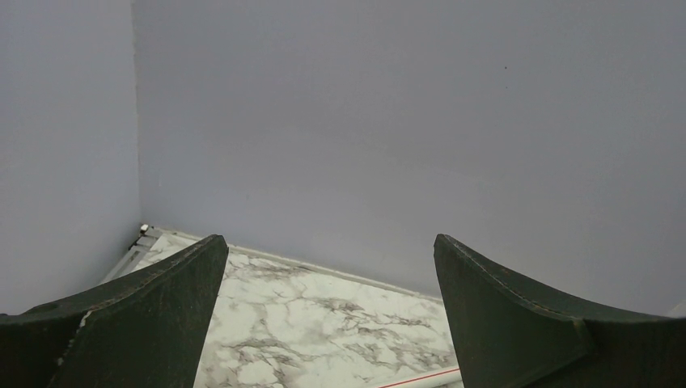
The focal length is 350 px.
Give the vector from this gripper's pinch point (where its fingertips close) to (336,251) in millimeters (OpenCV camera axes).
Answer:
(-14, 95, 596)

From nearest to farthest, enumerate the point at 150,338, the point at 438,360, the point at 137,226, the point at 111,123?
1. the point at 150,338
2. the point at 111,123
3. the point at 438,360
4. the point at 137,226

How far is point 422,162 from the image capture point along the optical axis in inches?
24.34

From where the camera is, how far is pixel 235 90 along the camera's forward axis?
0.575 metres

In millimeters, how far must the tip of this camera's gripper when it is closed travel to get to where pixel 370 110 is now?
458

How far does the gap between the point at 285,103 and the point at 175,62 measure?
0.185 meters

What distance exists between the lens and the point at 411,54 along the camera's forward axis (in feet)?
1.719

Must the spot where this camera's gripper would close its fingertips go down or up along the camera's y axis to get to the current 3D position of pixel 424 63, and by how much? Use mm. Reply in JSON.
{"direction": "up", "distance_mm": 223}

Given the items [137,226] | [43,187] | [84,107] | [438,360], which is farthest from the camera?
[137,226]

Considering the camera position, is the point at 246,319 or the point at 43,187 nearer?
the point at 43,187

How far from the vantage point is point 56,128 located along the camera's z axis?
43.2 cm

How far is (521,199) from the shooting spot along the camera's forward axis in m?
0.642

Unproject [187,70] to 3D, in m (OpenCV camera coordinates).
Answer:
(-0.257, -0.207, 0.564)

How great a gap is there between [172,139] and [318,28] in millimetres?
331

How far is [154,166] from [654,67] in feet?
2.769

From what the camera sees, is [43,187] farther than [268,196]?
No

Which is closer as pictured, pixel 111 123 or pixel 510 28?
pixel 510 28

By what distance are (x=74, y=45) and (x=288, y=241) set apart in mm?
471

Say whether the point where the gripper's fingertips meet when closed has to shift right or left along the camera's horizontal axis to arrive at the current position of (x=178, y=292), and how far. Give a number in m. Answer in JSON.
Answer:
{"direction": "left", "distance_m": 0.043}

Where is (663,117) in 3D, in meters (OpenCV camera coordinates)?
(0.500, -0.127, 0.544)

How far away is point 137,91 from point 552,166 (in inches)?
28.44

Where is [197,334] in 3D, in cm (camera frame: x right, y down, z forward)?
(-5.1, 4.7, 11.9)

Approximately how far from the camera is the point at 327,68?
0.544 m

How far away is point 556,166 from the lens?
0.602m

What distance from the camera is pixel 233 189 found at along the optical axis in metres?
0.680

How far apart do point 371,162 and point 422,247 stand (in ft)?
0.725

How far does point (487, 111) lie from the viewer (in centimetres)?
56.1
